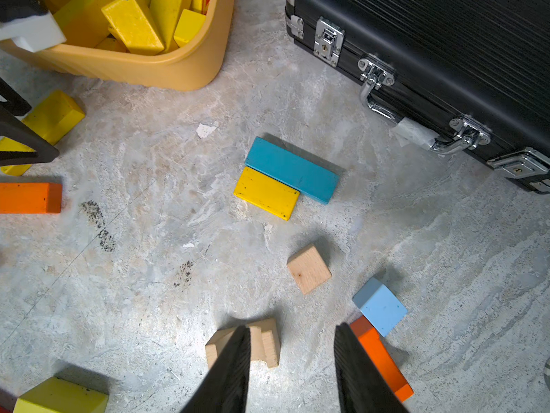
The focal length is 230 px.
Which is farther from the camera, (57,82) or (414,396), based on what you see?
(57,82)

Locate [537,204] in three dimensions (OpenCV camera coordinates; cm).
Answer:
(27.3, -0.2, 22.7)

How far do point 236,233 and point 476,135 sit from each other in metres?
0.233

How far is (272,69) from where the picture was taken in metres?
0.249

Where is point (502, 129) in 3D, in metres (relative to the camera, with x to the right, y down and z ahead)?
(0.188, -0.059, 0.181)

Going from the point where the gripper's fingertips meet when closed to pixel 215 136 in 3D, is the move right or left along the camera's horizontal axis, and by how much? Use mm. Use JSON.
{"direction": "left", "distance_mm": 67}

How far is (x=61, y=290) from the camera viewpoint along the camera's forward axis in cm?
23.6

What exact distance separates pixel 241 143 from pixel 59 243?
0.203 meters

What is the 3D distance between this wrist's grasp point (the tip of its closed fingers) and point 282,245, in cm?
13.9

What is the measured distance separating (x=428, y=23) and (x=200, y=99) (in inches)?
8.59

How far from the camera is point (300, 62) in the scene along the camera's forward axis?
24.8cm

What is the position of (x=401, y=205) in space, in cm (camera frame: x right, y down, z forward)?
(13.0, -0.1, 23.2)

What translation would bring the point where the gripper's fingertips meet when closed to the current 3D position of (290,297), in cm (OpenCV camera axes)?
(1.2, 3.4, 13.4)

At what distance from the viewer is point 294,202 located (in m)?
0.225

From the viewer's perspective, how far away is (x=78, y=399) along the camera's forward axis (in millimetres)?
217

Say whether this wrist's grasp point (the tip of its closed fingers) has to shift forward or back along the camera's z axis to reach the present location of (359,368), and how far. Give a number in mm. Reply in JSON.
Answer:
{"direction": "back", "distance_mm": 27}

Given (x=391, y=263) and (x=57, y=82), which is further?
(x=57, y=82)

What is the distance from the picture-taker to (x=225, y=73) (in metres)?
0.250

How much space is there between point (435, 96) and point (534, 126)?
7.6 cm

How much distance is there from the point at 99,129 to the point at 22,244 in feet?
0.421

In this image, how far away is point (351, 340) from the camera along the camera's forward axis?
8.1cm

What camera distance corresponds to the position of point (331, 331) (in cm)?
22.6

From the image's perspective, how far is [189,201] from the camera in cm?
24.0

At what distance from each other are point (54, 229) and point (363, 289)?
310 millimetres

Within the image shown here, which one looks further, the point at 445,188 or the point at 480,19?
the point at 445,188
